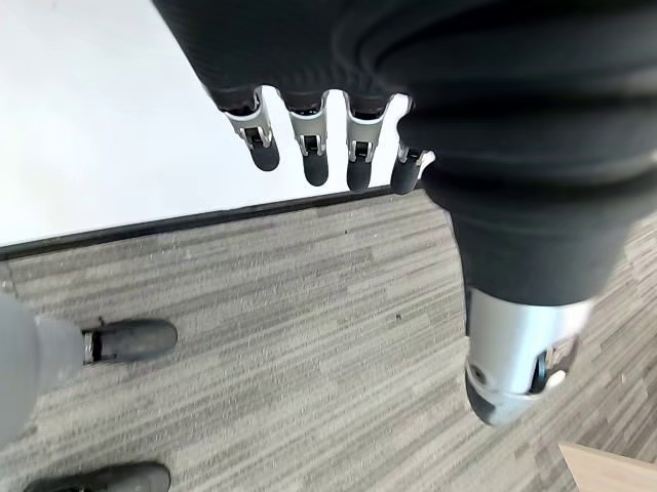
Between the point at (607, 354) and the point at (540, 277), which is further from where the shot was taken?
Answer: The point at (607, 354)
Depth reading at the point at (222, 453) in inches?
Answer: 19.8 inches
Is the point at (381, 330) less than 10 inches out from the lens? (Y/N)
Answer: N
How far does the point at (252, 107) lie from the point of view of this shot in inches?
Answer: 4.7 inches
